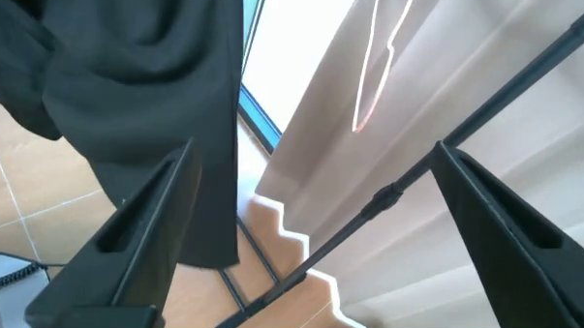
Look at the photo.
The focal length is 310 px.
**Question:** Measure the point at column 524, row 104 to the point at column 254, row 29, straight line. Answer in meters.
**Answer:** 1.190

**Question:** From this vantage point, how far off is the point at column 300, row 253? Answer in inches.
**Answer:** 51.8

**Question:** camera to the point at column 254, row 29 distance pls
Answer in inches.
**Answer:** 57.0

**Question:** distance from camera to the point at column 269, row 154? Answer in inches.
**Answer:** 60.9

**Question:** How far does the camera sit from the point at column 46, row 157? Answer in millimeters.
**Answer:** 1172

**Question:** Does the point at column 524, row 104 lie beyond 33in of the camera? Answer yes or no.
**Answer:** No.

